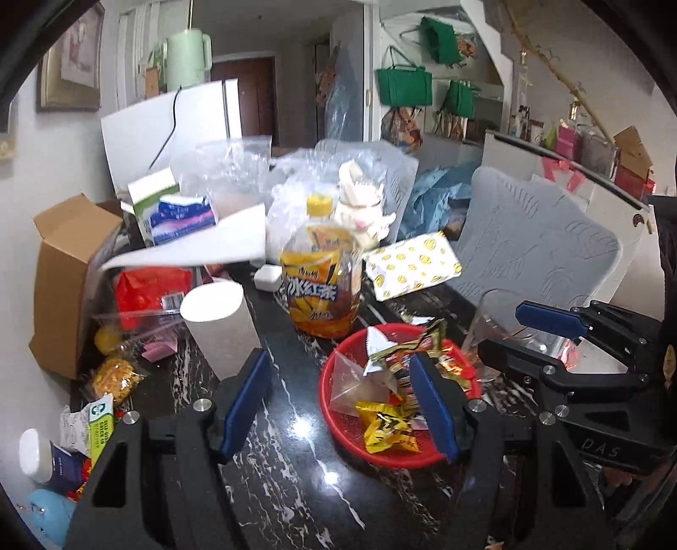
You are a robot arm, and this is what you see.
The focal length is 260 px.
Along the camera axes (x right, y down, z forward), how far is the paper roll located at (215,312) from the camera in each direction? Give signed values in centimetres.
(-12.5, 2.6, 24.4)
Suppose the camera sits at the origin with axes x right, y down, z forward. Where, in centimetres, is the juice bottle?
(-1.9, -2.9, 29.3)
